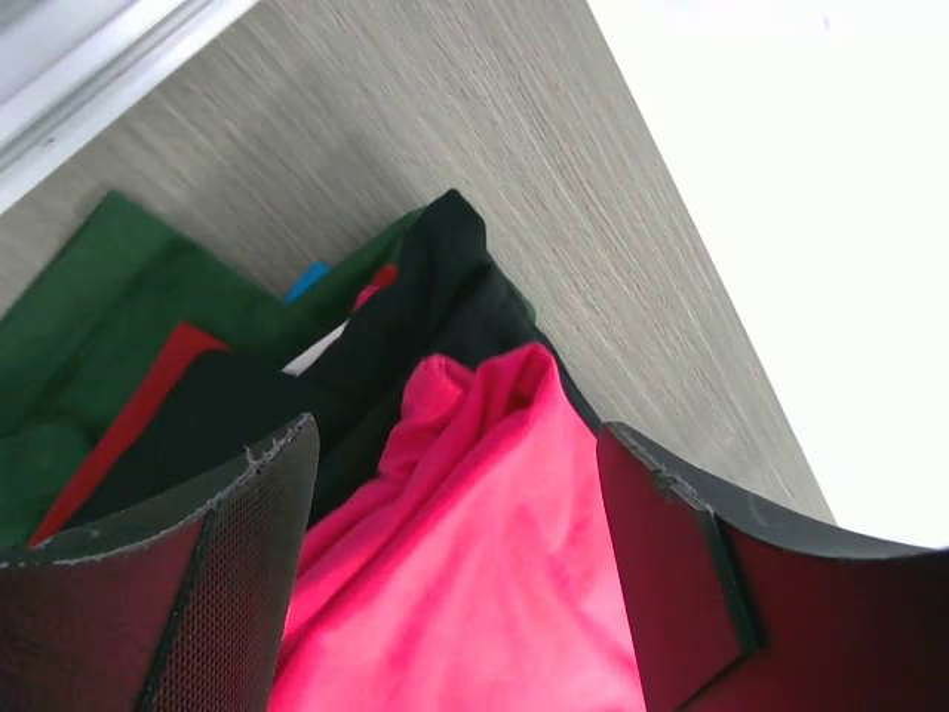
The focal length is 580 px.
Measured from the camera, the t-shirt near (460, 586) is 18 centimeters away.
